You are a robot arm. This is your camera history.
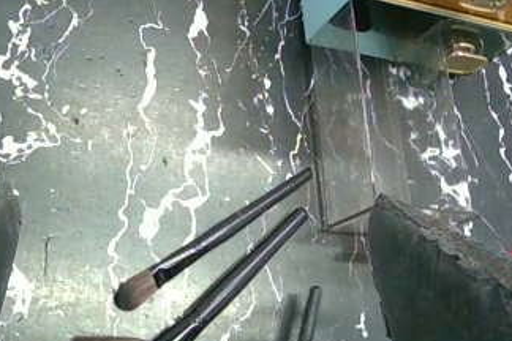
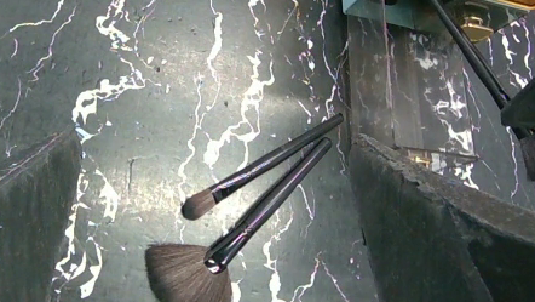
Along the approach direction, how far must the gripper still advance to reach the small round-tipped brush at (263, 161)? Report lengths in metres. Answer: 0.121
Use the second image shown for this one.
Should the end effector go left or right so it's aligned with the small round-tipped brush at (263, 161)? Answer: right
